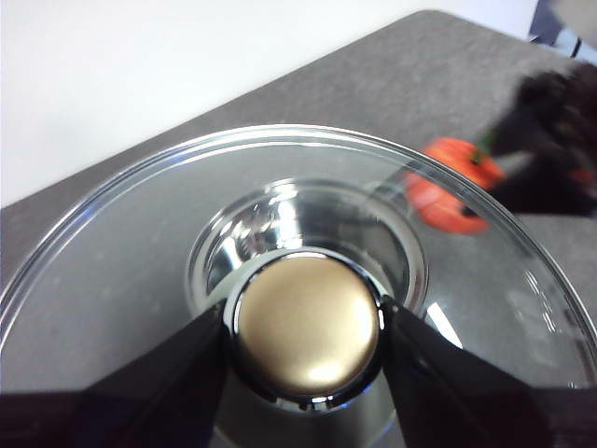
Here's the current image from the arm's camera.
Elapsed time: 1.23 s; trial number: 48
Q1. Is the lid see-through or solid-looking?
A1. See-through, like clear glass

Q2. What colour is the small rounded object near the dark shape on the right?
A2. Red

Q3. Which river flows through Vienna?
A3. The Danube

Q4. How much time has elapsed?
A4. The elapsed time is 1.23 s.

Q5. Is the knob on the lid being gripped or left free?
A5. Gripped

Q6. From the viewpoint of this shot, is the spot at (268, 21) under 2.1 metres away?
A6. Yes.

